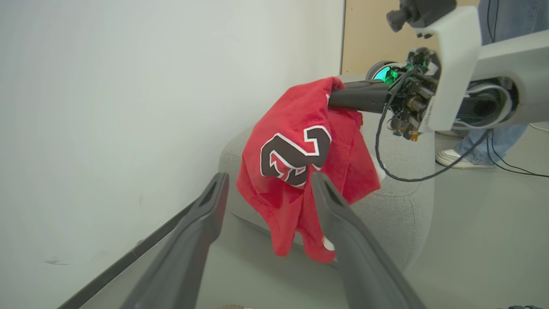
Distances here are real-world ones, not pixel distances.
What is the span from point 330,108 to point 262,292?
60.0cm

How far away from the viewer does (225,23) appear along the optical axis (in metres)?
0.83

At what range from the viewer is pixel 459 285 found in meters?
0.58

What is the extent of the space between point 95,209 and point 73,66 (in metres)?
0.40

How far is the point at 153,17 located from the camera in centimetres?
61.8

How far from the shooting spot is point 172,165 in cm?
78.9

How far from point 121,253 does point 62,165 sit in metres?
0.35

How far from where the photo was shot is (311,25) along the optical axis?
4.422ft

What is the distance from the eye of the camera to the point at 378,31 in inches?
63.11

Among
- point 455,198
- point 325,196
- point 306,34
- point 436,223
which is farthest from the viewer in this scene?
point 306,34

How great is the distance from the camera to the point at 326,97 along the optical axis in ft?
0.63

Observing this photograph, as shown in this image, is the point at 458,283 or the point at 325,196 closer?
the point at 325,196

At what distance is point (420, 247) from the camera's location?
0.44 m

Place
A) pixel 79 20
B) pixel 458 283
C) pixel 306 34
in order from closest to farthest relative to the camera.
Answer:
pixel 79 20 → pixel 458 283 → pixel 306 34

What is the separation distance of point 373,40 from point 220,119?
1512 mm

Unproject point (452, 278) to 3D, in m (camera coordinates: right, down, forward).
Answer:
(0.534, 0.346, 0.599)

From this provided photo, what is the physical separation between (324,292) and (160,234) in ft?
2.08

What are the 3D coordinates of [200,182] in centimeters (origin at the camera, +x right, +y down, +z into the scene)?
(-32.9, 8.3, 91.4)

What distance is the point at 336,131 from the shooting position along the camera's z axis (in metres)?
0.20

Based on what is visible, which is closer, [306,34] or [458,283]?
[458,283]

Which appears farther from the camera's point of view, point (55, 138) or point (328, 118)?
point (55, 138)

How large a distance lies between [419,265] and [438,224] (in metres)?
0.22

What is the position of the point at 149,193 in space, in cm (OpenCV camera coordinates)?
(-45.2, 10.6, 73.9)
